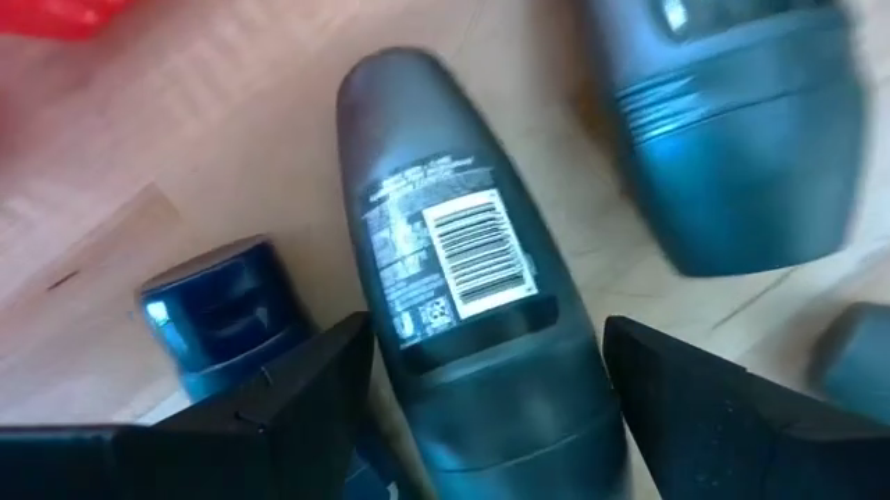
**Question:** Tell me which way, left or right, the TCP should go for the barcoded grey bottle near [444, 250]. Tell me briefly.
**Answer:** Left.

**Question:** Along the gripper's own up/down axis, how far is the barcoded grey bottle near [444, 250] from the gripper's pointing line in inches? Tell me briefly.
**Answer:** Just 1.0 inches up.

